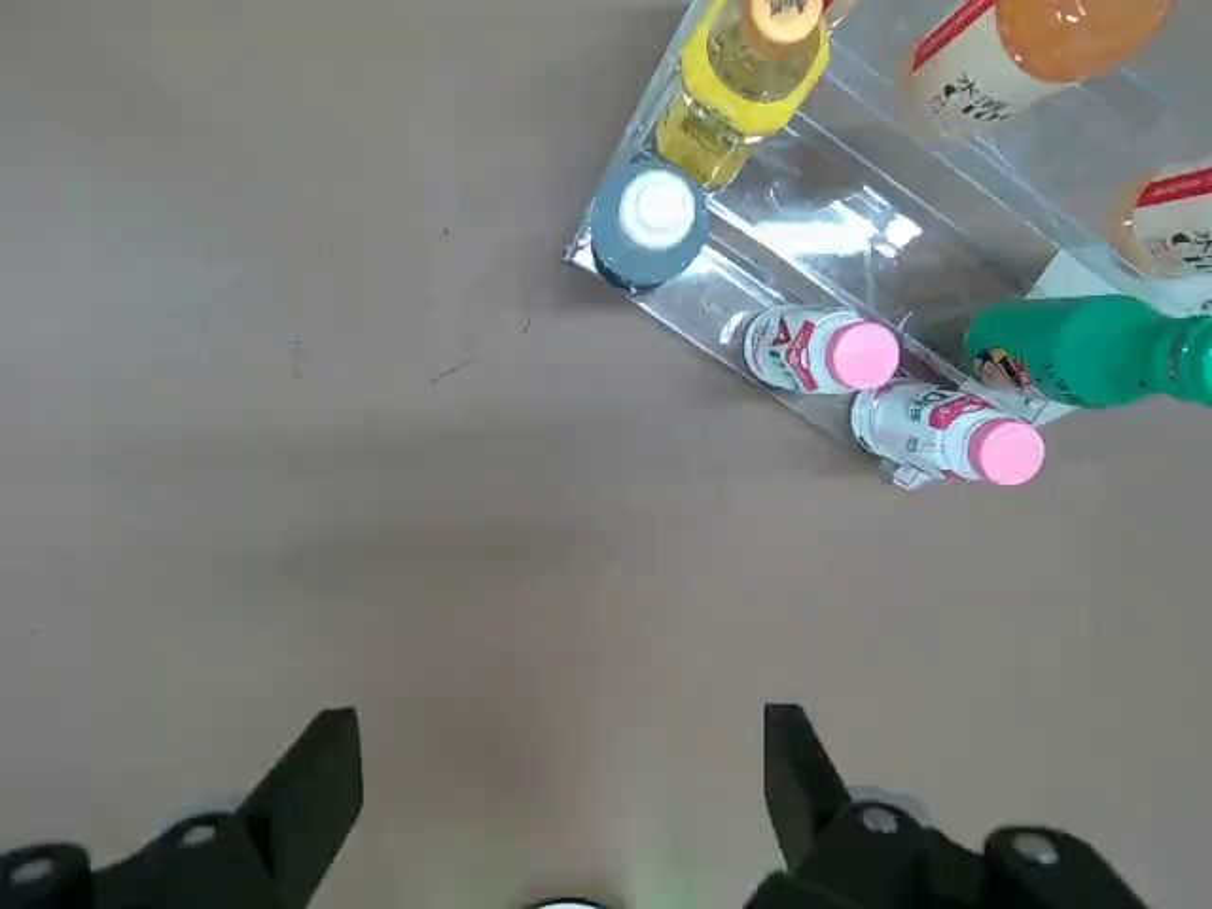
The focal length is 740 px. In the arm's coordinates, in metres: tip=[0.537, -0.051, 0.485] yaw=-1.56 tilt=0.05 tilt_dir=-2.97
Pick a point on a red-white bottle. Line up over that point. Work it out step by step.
Red-white bottle: pixel (949, 434)
Where the gripper would land: (595, 429)
Error right in the image ~ 0.229 m
Error up in the image ~ 0.015 m
Image right, in the arm's axes = (cos(yaw), sin(yaw)) = (cos(-1.56), sin(-1.56)) = (0.011, -1.000)
Image up, in the arm's axes = (-sin(yaw), cos(yaw)) = (1.000, 0.011)
Move = error right * image right + error up * image up = 0.229 * (0.011, -1.000) + 0.015 * (1.000, 0.011) = (0.018, -0.229) m
Target = tip + move = (0.537, -0.051) + (0.018, -0.229) = (0.555, -0.280) m
Length of the move = sqrt(0.018**2 + (-0.229)**2) = 0.230 m
Lined up already (within 0.02 m)? 0.230 >= 0.02, so no
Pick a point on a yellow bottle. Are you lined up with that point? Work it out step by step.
Yellow bottle: pixel (754, 55)
Where the gripper would land: (595, 429)
Error right in the image ~ 0.072 m
Error up in the image ~ 0.195 m
Image right, in the arm's axes = (cos(yaw), sin(yaw)) = (cos(-1.56), sin(-1.56)) = (0.011, -1.000)
Image up, in the arm's axes = (-sin(yaw), cos(yaw)) = (1.000, 0.011)
Move = error right * image right + error up * image up = 0.072 * (0.011, -1.000) + 0.195 * (1.000, 0.011) = (0.196, -0.070) m
Target = tip + move = (0.537, -0.051) + (0.196, -0.070) = (0.733, -0.121) m
Length of the move = sqrt(0.196**2 + (-0.070)**2) = 0.208 m
Lined up (within 0.02 m)? 0.208 >= 0.02, so no
